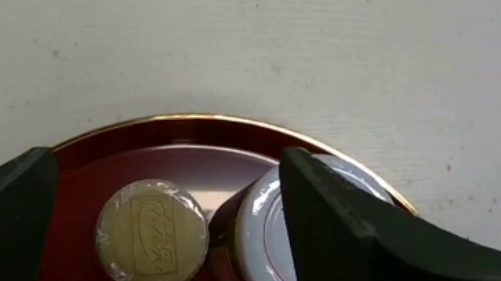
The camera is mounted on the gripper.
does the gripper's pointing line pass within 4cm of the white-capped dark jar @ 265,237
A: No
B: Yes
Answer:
A: No
